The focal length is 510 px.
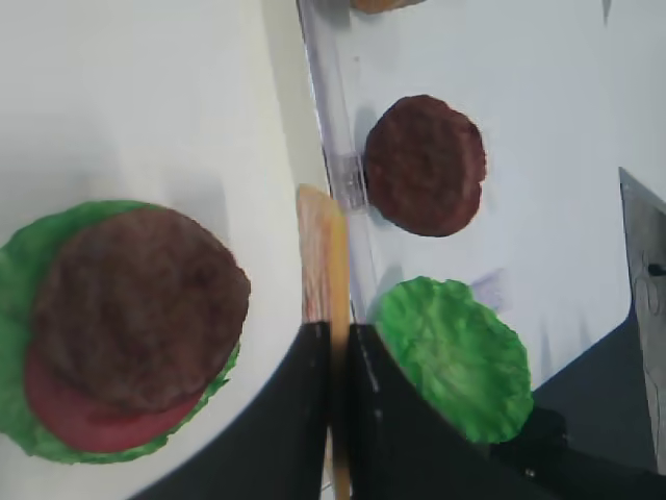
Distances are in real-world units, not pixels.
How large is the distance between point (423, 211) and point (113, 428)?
8.03 inches

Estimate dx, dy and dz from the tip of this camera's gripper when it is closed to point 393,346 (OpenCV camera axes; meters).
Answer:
(0.041, 0.056, 0.239)

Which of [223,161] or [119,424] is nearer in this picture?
[119,424]

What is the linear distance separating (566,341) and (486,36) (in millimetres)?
316

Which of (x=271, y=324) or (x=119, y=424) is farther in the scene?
(x=271, y=324)

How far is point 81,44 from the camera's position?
0.250 m

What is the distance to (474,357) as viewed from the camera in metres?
0.333

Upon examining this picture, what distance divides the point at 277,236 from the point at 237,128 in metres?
0.069

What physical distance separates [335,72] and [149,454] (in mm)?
247

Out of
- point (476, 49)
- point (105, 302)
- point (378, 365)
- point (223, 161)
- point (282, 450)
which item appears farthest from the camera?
point (476, 49)

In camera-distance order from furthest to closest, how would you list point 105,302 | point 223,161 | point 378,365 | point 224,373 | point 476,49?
point 476,49, point 223,161, point 224,373, point 105,302, point 378,365

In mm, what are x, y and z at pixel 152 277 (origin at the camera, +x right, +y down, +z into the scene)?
(-80, 22, 226)

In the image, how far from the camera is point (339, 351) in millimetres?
105

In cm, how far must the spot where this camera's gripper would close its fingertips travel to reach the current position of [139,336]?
13.5

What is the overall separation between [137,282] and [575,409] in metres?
0.510

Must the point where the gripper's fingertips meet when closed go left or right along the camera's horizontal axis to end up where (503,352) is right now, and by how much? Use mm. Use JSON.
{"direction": "right", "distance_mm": 103}

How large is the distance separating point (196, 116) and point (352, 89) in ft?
0.384

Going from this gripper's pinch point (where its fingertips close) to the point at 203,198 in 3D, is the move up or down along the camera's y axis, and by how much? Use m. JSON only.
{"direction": "up", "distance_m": 0.044}

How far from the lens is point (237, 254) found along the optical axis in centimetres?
29.7

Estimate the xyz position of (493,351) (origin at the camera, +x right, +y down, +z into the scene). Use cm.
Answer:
(10.0, 7.8, 32.0)

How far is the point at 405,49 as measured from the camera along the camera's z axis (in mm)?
381

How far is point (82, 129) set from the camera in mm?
249

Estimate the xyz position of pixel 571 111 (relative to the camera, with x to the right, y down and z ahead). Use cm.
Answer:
(24.3, -11.8, 52.6)

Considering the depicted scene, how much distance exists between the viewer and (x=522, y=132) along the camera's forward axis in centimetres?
47.6

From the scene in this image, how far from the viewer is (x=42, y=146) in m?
0.239

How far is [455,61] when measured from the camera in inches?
16.36

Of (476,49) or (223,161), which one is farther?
(476,49)
